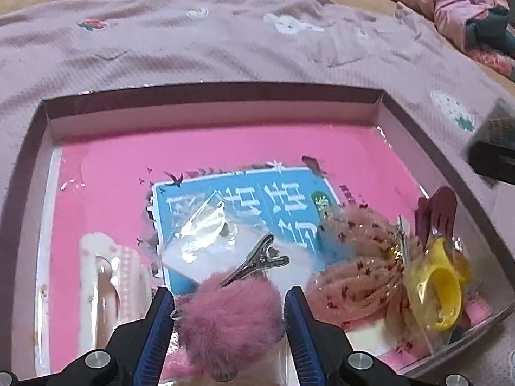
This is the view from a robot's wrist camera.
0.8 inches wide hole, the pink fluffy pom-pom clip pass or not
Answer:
No
